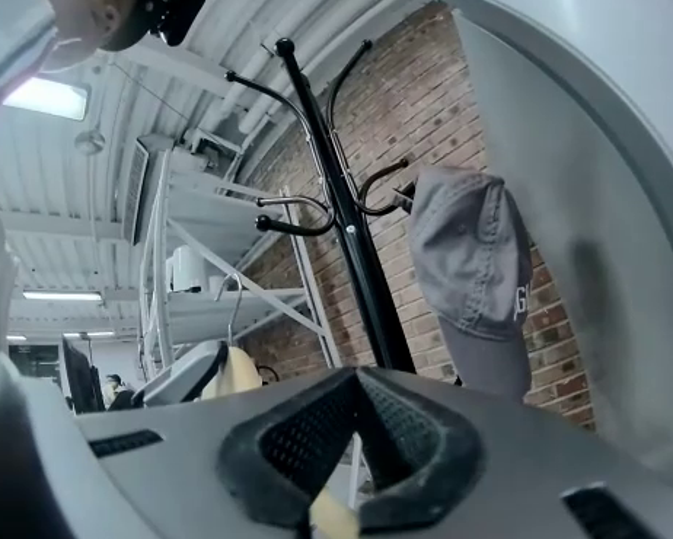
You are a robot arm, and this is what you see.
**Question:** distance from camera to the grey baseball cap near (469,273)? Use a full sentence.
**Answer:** The distance from the camera to the grey baseball cap near (469,273) is 18.4 cm.

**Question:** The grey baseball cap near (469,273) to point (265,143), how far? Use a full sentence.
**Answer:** The Euclidean distance from the grey baseball cap near (469,273) to point (265,143) measures 177.5 cm.

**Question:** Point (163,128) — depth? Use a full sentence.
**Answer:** Along the camera's viewing axis, point (163,128) is 129.9 cm out.

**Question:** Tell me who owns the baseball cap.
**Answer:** The photo can't show who owns the cap.

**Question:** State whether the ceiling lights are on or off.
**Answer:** They are on.

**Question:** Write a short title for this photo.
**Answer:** Cap on a Coat Rack by a Brick Wall

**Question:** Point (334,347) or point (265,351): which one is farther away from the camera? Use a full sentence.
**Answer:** In this photo, of point (334,347) and point (265,351), the more distant one is point (265,351).

